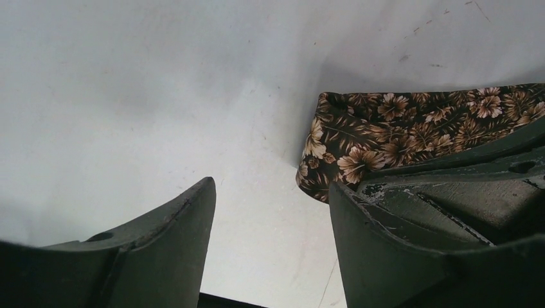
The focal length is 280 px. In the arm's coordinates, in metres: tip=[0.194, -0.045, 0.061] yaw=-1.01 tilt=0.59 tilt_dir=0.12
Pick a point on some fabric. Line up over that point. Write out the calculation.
Fabric: pixel (379, 131)
Where the gripper would land: (249, 153)
Offset right in the image ~ 0.073 m
Offset up in the image ~ 0.023 m
Image right, in the arm's axes = (cos(yaw), sin(yaw)) = (cos(-1.01), sin(-1.01)) = (0.532, -0.847)
Image up, in the arm's axes = (-sin(yaw), cos(yaw)) = (0.847, 0.532)
Move = offset right * image right + offset up * image up = 0.073 * (0.532, -0.847) + 0.023 * (0.847, 0.532) = (0.058, -0.050) m
Target = tip + move = (0.194, -0.045) + (0.058, -0.050) = (0.252, -0.095) m
Distance to move = sqrt(0.058**2 + (-0.050)**2) = 0.077 m
Lined up already (within 0.02 m)? 0.077 >= 0.02, so no
